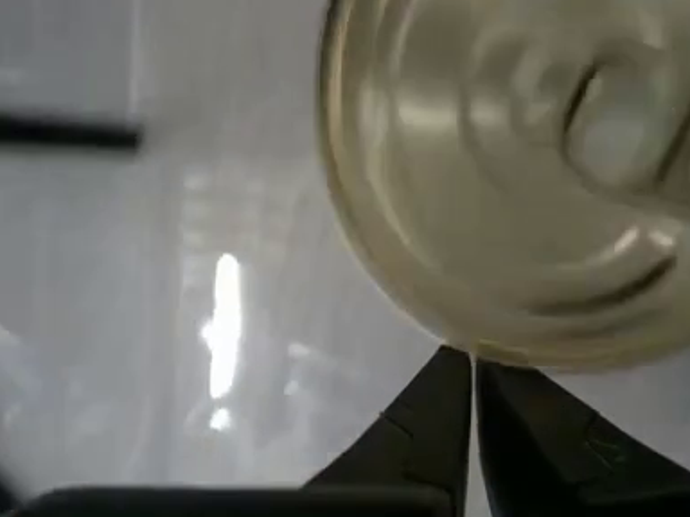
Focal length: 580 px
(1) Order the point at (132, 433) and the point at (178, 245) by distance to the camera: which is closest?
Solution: point at (178, 245)
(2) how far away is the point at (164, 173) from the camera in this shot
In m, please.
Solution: 0.229
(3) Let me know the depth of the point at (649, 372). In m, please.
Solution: 0.117
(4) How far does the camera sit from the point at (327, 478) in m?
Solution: 0.061
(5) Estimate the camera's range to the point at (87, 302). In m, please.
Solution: 0.286
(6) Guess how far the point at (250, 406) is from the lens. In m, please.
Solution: 0.213
